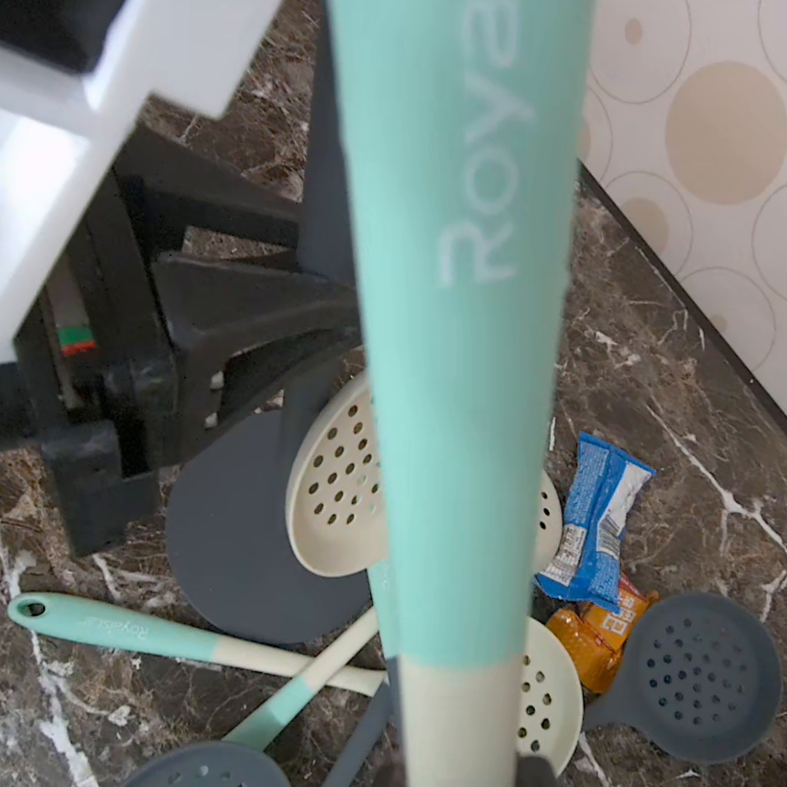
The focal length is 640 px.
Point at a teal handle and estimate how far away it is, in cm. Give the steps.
Position in the image: (79, 619)
Opposite edges: (8, 606), (216, 644)
Span in pixels = sqrt((216 - 8)^2 + (644 - 606)^2) = 211 px
Real span: about 11.0 cm
Distance = focal length * real span / span in pixels = 640 * 11.0 / 211 = 33.4 cm
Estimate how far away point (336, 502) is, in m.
0.288
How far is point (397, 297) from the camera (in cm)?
4.3
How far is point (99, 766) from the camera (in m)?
0.340
